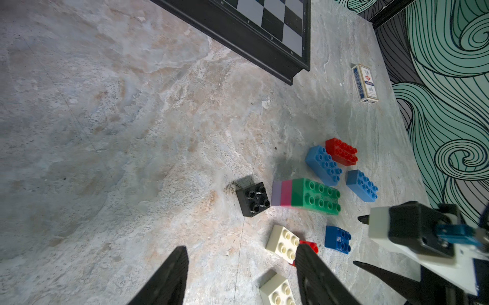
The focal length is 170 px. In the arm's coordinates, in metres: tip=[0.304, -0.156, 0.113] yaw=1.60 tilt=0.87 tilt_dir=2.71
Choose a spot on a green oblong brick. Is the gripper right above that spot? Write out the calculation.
Green oblong brick: pixel (316, 196)
Where the gripper would land: (195, 231)
Gap right in the image ≈ 0.130 m
Gap up in the image ≈ 0.035 m
Image right, in the arm's axes = (cos(yaw), sin(yaw)) = (cos(1.60), sin(1.60)) = (-0.029, 1.000)
Image up, in the arm's axes = (-sin(yaw), cos(yaw)) = (-1.000, -0.029)
Move = gap right × image right + gap up × image up = 0.130 × (-0.029, 1.000) + 0.035 × (-1.000, -0.029) = (-0.039, 0.129) m
Target = tip + move = (0.304, -0.156) + (-0.039, 0.129) = (0.265, -0.027) m
Distance to move = √((-0.039)² + 0.129²) = 0.135 m
Lined up (within 0.02 m)? 0.135 ≥ 0.02, so no
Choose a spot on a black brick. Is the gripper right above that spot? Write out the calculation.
Black brick: pixel (253, 199)
Where the gripper would land: (195, 231)
Gap right in the image ≈ 0.061 m
Gap up in the image ≈ 0.032 m
Image right, in the arm's axes = (cos(yaw), sin(yaw)) = (cos(1.60), sin(1.60)) = (-0.029, 1.000)
Image up, in the arm's axes = (-sin(yaw), cos(yaw)) = (-1.000, -0.029)
Move = gap right × image right + gap up × image up = 0.061 × (-0.029, 1.000) + 0.032 × (-1.000, -0.029) = (-0.034, 0.060) m
Target = tip + move = (0.304, -0.156) + (-0.034, 0.060) = (0.270, -0.096) m
Distance to move = √((-0.034)² + 0.060²) = 0.069 m
Lined up (within 0.02 m)? 0.069 ≥ 0.02, so no
